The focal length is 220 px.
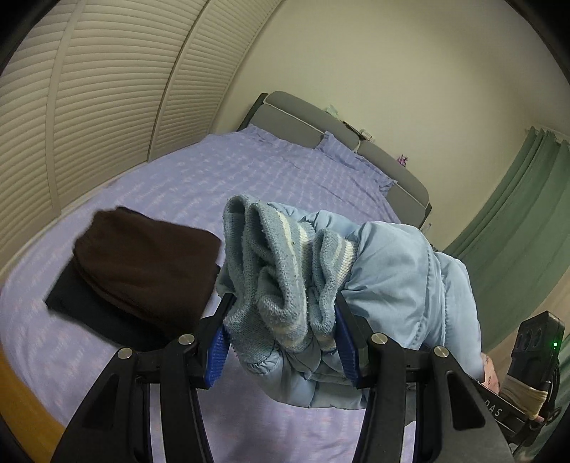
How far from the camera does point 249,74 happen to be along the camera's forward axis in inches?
64.46

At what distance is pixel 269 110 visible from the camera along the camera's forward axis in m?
1.57

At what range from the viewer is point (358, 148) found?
166.5cm

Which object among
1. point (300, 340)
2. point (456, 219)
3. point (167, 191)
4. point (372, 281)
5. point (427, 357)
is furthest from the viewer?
point (456, 219)

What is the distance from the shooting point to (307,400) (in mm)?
114

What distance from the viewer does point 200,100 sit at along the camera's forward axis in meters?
1.47

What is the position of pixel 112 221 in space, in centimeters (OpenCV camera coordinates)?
(-26.5, -3.3, 27.0)

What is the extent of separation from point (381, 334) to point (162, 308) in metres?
0.27

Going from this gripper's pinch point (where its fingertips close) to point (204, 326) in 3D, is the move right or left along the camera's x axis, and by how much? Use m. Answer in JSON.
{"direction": "left", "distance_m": 0.033}

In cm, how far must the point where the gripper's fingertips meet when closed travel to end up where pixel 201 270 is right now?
22.4

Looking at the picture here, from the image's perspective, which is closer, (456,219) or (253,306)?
(253,306)

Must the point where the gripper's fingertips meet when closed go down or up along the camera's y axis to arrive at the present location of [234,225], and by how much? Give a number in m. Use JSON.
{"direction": "up", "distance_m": 0.043}

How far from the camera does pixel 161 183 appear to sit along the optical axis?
0.64 m

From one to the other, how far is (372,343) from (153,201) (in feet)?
2.18

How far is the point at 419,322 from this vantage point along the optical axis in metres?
0.12

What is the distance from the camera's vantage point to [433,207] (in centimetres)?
191.2

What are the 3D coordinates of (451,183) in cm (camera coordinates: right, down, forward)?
(177.9, -61.4, 171.1)

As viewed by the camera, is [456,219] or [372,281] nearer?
[372,281]

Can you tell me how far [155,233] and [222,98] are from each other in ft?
6.75

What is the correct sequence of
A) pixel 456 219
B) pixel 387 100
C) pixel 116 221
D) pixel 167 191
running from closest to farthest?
pixel 116 221 < pixel 167 191 < pixel 387 100 < pixel 456 219

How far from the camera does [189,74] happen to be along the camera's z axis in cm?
110.6

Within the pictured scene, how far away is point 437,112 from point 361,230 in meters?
2.30

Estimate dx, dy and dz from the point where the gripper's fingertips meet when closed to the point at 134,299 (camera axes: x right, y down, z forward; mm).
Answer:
(-202, 43, 115)

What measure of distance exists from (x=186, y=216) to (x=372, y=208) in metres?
1.21

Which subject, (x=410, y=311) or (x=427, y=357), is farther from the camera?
(x=410, y=311)

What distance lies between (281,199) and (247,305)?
2.768 ft

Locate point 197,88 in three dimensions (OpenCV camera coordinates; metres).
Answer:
(-0.653, -1.206, 1.318)
